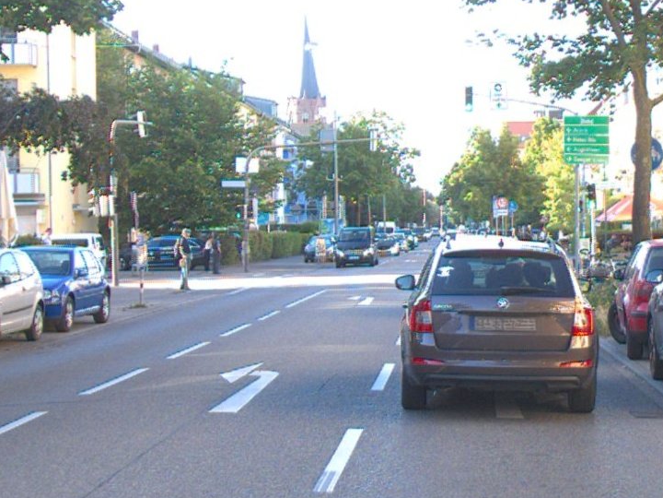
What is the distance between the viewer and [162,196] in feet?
243

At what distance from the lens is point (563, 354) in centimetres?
1191

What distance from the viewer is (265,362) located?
17.7 meters

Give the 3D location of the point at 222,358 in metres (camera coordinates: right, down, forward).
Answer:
(-1.34, 1.30, 18.81)

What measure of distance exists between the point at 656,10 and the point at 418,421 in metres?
13.4

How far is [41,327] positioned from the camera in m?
24.9

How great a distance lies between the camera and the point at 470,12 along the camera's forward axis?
2507cm

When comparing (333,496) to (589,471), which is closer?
(333,496)

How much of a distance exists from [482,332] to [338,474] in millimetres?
2895

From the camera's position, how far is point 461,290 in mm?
12102

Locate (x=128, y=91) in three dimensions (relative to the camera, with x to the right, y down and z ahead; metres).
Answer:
(-10.16, -7.57, 76.42)

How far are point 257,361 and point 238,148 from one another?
2273 inches

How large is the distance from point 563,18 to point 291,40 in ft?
106

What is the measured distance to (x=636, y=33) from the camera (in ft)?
72.1

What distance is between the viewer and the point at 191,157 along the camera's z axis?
73440mm

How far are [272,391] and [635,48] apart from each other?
33.5 ft

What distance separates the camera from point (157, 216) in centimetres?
7421

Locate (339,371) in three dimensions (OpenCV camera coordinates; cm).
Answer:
(9, 129, 1656)

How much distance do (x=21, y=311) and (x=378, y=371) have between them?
347 inches
